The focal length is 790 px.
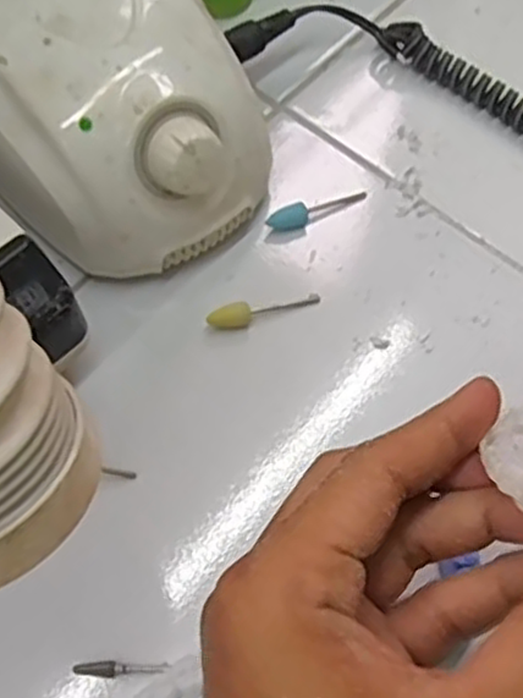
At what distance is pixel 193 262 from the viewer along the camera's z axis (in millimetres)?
343

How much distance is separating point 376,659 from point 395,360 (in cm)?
16.4

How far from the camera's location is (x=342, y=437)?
0.315 m

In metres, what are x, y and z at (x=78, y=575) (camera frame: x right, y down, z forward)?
(-0.066, 0.082, 0.284)

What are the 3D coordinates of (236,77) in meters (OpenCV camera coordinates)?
(-0.010, -0.110, 0.322)

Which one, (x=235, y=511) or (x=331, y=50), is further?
(x=331, y=50)

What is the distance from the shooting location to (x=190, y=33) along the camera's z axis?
310 millimetres

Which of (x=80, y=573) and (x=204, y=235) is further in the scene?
(x=204, y=235)

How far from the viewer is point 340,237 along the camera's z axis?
1.161ft

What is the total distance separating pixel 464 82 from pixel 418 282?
115mm

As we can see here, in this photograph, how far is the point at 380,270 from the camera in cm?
34.9

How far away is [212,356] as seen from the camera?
328 mm

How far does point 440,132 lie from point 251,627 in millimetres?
280

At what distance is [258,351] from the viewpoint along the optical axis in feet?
1.083

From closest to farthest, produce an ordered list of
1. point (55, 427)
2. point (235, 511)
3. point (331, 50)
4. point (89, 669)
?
point (55, 427), point (89, 669), point (235, 511), point (331, 50)

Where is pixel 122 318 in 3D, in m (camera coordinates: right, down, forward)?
(-0.058, -0.013, 0.332)

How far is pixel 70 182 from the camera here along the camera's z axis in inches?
11.83

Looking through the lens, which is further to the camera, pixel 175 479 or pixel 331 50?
pixel 331 50

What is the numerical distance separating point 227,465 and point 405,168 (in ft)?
0.551

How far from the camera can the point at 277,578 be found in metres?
0.184

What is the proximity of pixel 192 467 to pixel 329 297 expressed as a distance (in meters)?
0.095

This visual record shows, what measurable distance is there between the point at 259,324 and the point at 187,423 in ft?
0.174

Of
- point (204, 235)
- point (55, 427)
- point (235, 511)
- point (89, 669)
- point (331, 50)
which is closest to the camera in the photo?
point (55, 427)
